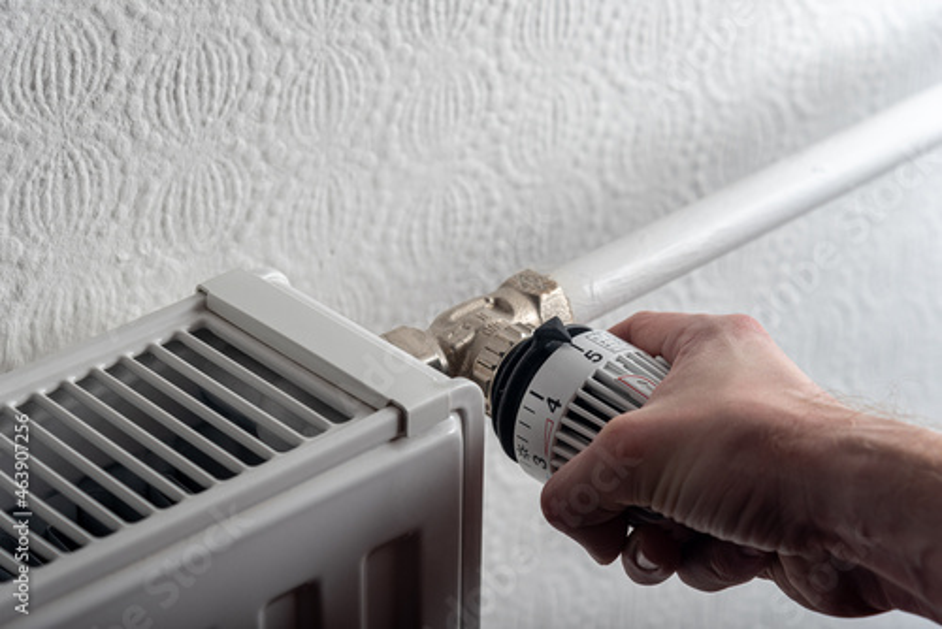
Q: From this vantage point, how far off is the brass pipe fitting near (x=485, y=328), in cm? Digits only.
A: 68.2
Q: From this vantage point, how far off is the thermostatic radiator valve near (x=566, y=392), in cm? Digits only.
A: 61.8
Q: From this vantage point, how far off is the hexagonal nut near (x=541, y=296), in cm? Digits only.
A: 71.5
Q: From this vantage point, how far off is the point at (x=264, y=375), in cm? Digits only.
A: 62.2
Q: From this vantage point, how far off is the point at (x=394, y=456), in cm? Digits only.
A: 58.8
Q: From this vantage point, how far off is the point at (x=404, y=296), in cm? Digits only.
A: 78.8
